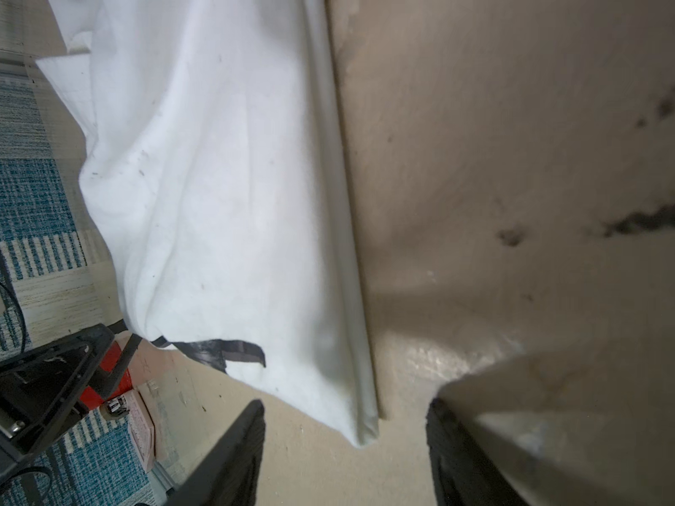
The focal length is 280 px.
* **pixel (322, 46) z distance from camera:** 8.4 centimetres
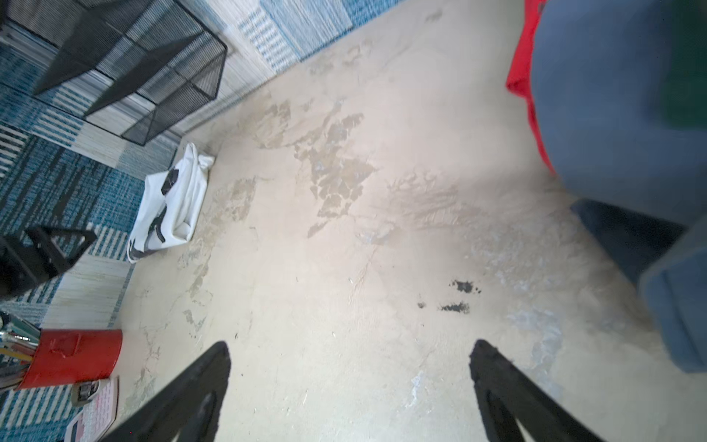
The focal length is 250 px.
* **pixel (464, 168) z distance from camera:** 23.6 centimetres
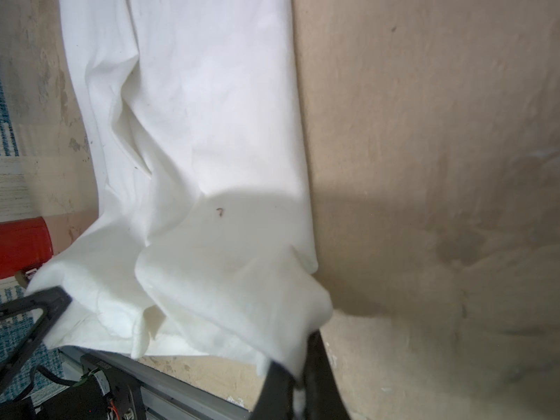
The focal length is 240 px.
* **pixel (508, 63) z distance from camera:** 6.9 centimetres
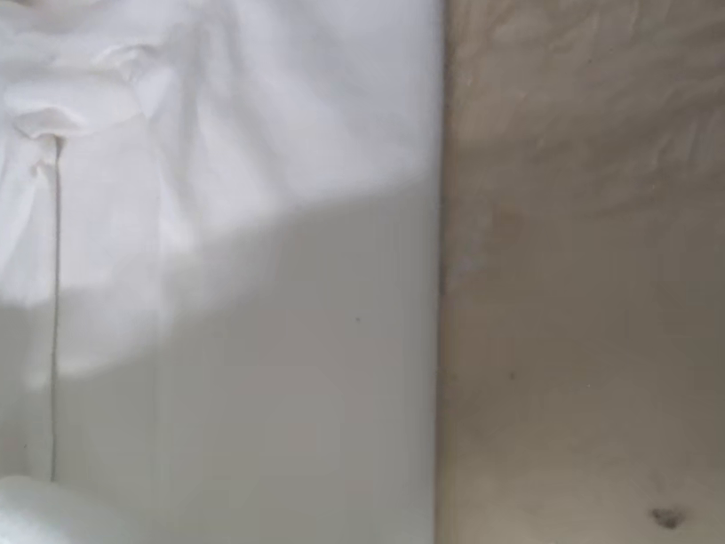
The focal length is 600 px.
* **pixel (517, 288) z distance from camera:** 16.7 centimetres
